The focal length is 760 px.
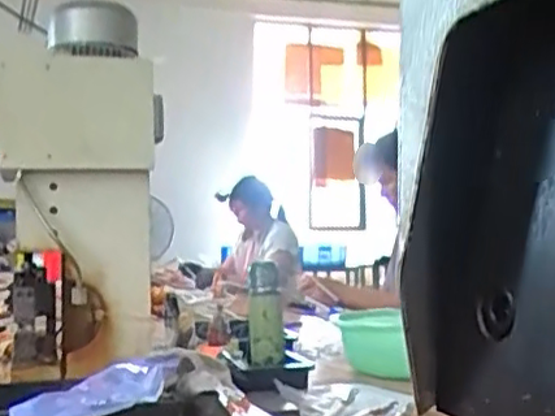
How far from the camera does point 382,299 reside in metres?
2.209

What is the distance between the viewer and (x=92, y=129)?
1.412 meters

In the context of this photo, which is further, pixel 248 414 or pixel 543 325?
pixel 248 414

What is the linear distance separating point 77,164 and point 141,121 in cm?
14.3

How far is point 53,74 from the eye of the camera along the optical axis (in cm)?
140.8

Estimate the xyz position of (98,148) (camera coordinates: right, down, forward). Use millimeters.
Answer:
(-334, -110, 1408)

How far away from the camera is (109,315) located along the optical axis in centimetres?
144.4

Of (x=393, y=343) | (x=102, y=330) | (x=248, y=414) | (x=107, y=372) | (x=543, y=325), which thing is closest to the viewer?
(x=543, y=325)

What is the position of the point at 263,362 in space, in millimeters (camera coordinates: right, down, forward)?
(-30, 317, 1566)

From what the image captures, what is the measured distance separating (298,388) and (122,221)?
0.450 metres

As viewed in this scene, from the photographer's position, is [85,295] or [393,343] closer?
[85,295]

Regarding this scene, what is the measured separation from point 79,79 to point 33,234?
0.995 feet

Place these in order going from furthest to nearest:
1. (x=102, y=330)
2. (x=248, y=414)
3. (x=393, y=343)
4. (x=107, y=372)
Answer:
(x=393, y=343) > (x=102, y=330) > (x=107, y=372) > (x=248, y=414)

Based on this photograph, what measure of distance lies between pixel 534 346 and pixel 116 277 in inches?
52.12

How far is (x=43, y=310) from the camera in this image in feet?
4.950

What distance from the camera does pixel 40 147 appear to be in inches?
53.91

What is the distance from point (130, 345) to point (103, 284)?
130 millimetres

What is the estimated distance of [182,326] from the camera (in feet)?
5.813

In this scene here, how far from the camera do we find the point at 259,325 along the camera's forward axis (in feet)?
5.185

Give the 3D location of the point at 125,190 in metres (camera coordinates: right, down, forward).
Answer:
(-0.279, -0.032, 1.388)

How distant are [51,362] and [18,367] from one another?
0.059 m

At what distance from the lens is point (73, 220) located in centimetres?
142.6

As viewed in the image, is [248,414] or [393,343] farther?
[393,343]
